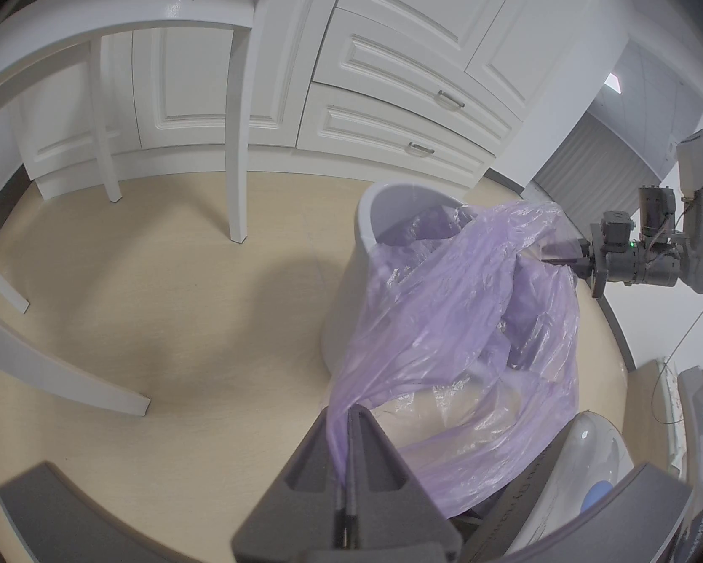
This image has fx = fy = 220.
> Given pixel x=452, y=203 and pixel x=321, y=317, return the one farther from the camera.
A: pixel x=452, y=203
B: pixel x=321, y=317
B
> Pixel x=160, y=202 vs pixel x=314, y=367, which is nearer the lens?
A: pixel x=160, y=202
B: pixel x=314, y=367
B
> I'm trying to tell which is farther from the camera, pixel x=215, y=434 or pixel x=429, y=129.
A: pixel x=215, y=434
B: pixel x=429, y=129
B
